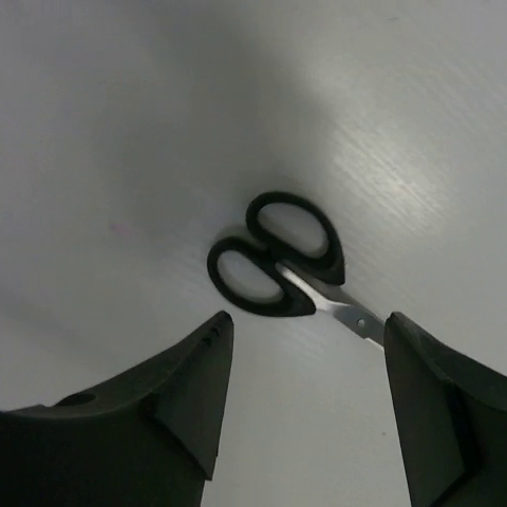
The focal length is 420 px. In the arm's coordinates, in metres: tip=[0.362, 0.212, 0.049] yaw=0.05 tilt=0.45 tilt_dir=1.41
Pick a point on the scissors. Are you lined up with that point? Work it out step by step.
Scissors: at (278, 269)
Going straight down, the gripper lands at: (296, 257)
Gap right in the image ≈ -0.009 m
Gap up in the image ≈ -0.007 m
Image right, in the arm's axes = (cos(yaw), sin(yaw)) = (cos(0.05), sin(0.05)) = (0.999, 0.050)
Image up, in the arm's axes = (-sin(yaw), cos(yaw)) = (-0.050, 0.999)
Move = gap right × image right + gap up × image up = -0.009 × (0.999, 0.050) + (-0.007) × (-0.050, 0.999) = (-0.009, -0.007) m
Target = tip + move = (0.362, 0.212) + (-0.009, -0.007) = (0.353, 0.205) m
Distance to move = √((-0.009)² + (-0.007)²) = 0.011 m
Lined up (within 0.02 m)? 0.011 < 0.02, so yes
